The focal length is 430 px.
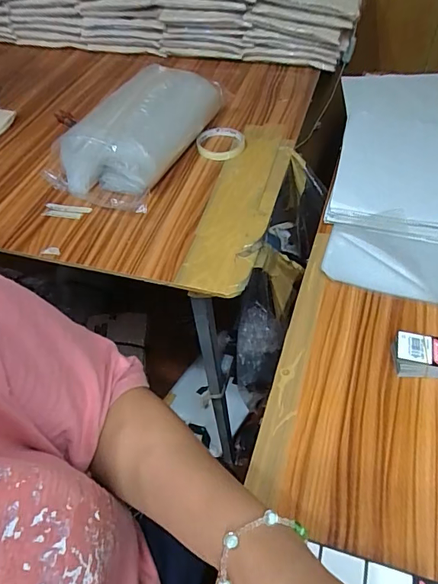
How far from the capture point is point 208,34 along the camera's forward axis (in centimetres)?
97.3

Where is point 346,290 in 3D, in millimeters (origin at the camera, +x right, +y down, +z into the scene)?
(158, -1, 526)

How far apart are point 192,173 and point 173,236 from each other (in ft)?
0.536

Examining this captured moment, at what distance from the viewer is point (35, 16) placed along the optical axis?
41.86 inches

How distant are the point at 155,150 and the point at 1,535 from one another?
59.3 cm

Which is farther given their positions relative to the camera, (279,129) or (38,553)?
(279,129)

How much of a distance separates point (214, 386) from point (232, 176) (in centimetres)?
42.2

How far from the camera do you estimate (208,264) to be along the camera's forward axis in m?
0.572

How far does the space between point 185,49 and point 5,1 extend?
46.8 centimetres

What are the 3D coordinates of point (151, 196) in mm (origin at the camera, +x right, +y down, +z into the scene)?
(-106, -150, 665)

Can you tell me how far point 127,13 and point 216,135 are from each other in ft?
1.498

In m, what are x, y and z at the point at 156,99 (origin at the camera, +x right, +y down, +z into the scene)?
(-0.104, -0.320, 0.706)

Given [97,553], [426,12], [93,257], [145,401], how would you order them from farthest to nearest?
1. [426,12]
2. [93,257]
3. [145,401]
4. [97,553]

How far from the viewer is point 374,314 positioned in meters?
0.505

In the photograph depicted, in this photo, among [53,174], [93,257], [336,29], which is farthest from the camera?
[336,29]

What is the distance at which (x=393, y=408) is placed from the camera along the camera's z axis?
0.433 m

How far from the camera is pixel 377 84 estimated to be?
2.690 ft

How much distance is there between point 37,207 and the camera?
2.204 ft

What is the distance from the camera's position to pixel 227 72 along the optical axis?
982 millimetres

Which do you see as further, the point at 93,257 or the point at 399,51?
the point at 399,51

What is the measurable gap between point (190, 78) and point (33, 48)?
0.626 meters

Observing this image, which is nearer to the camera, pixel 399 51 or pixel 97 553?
pixel 97 553

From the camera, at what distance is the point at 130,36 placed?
1.028 m
